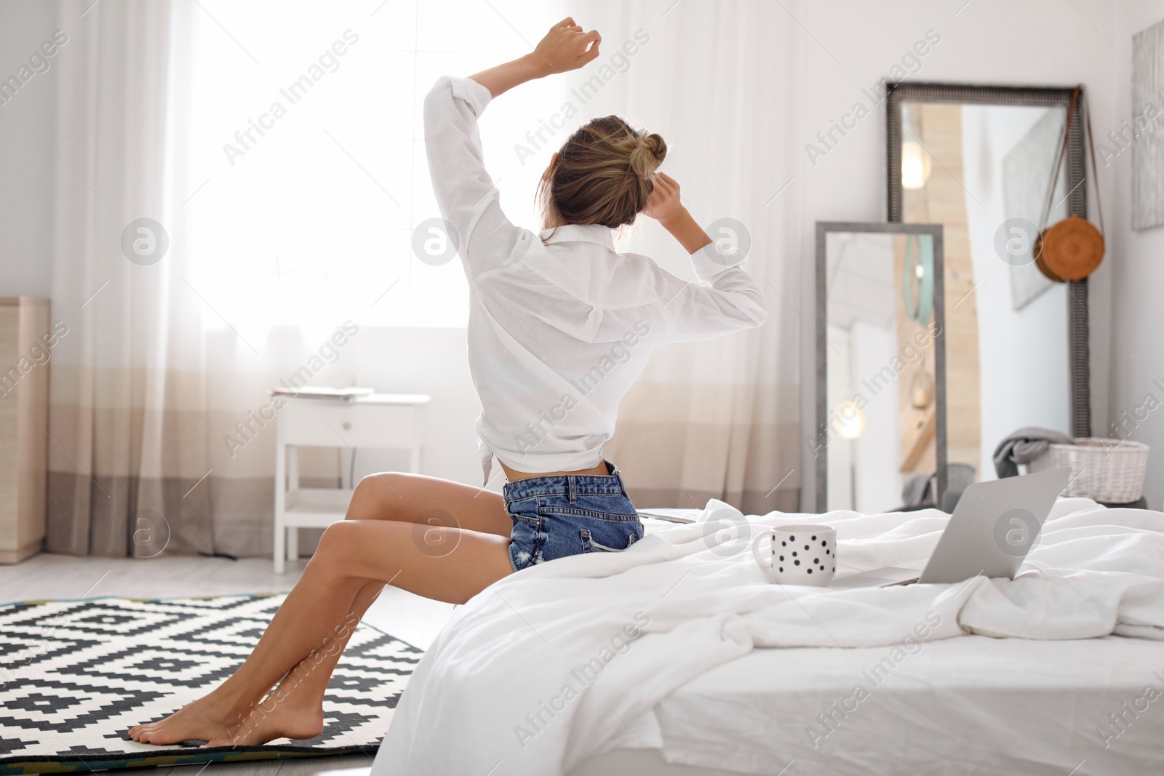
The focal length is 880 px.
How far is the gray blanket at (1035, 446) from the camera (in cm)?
301.6
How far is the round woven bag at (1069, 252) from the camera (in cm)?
334.8
